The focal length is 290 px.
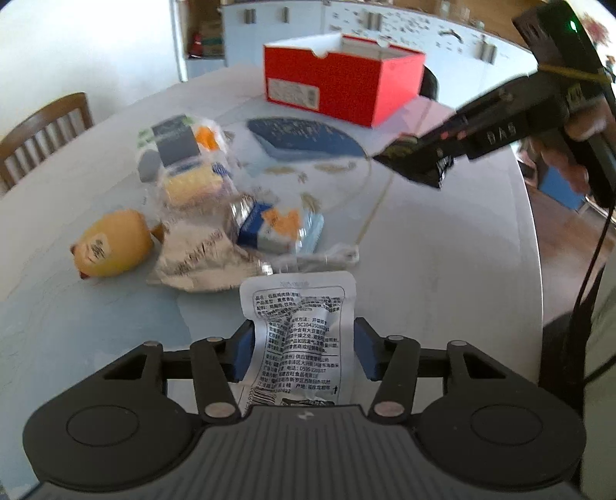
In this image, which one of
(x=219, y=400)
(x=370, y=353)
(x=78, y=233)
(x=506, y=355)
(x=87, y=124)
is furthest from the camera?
(x=87, y=124)

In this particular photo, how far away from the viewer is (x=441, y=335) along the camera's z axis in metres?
0.19

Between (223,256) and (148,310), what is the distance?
0.254 ft

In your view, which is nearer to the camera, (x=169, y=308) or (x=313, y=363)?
(x=313, y=363)

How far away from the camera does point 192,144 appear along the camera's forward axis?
293 mm

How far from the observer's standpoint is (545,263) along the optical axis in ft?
4.01

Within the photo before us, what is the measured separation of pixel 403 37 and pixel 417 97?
5.147ft

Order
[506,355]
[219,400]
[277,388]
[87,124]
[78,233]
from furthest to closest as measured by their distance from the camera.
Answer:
[87,124] > [78,233] > [506,355] > [277,388] > [219,400]

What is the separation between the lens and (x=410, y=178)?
0.780 ft

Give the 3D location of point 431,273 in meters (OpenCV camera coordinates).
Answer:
(0.107, 0.014, 0.225)

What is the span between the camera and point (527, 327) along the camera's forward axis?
7.42 inches

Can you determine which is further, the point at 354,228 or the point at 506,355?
the point at 354,228

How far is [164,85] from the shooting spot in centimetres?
111.2

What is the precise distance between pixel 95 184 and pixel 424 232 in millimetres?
409

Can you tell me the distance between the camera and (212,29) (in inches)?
78.96

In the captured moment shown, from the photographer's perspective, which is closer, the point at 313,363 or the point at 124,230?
the point at 313,363

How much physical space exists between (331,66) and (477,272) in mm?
346

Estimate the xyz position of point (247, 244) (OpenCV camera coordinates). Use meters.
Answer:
(-0.047, -0.009, 0.232)

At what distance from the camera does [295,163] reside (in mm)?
323

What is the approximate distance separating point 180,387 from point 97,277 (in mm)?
137

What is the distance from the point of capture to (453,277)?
22.2 cm

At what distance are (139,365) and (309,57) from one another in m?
0.45

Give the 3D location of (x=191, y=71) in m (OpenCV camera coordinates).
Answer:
(-1.250, -2.027, 2.489)
